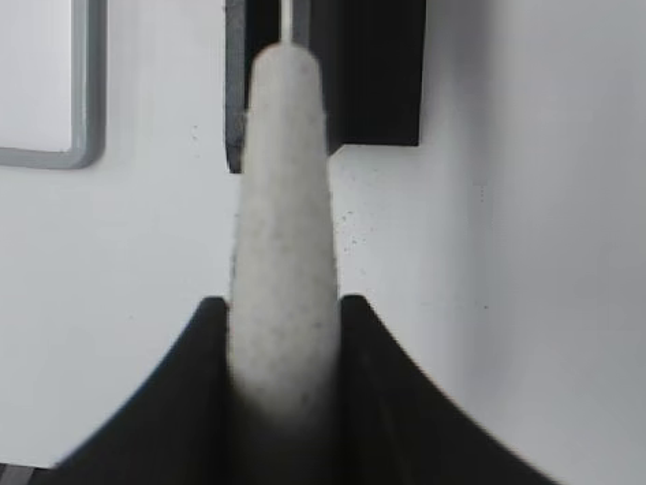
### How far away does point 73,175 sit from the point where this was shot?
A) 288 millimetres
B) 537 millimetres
A

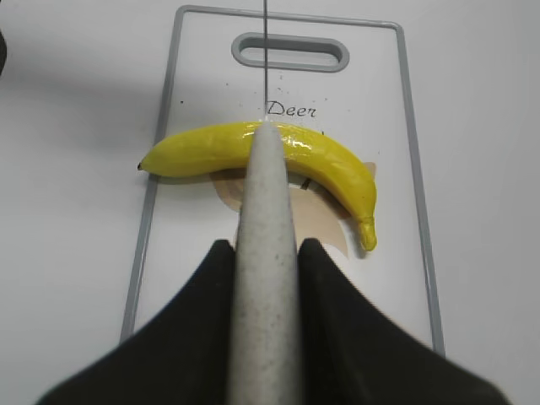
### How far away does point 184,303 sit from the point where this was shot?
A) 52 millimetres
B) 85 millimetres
B

